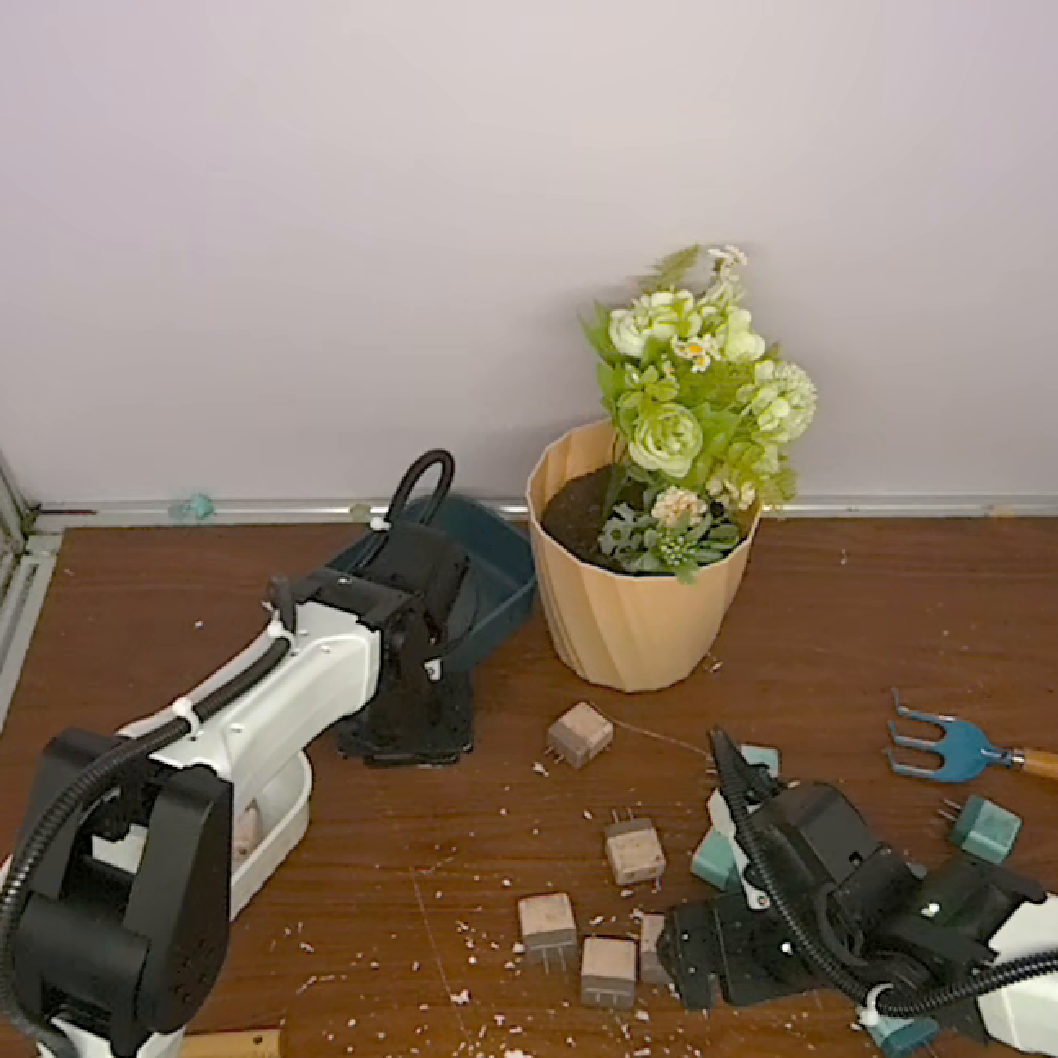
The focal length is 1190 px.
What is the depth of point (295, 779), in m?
0.960
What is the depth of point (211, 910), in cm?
55.3
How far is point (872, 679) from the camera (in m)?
1.096
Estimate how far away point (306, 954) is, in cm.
93.2
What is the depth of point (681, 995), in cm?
75.9
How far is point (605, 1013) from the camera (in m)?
0.889
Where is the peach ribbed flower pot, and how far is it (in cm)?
(625, 628), 99.1 cm
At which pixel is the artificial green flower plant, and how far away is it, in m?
(708, 416), 0.919 m
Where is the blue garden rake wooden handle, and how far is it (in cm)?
(967, 751), 104.7 cm
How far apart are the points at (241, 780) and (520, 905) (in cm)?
40.7
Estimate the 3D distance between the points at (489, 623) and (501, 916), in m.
0.261
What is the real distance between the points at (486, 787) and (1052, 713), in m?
0.521
